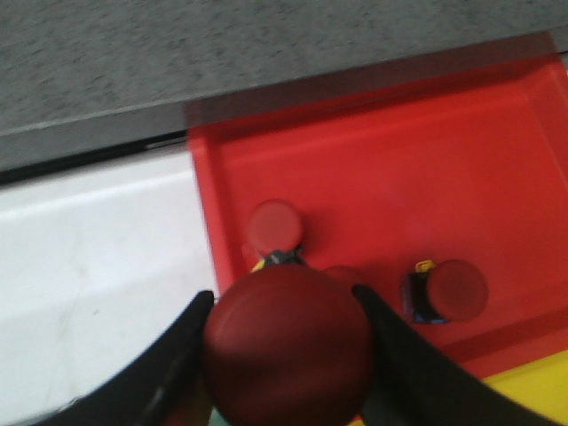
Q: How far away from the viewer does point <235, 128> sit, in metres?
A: 0.358
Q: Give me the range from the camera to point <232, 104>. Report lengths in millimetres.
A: 312
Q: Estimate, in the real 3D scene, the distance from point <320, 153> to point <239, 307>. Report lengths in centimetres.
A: 30.9
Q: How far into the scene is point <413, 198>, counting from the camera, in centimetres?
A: 37.6
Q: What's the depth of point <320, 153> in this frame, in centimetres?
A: 38.7
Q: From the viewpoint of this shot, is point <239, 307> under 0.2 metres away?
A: Yes
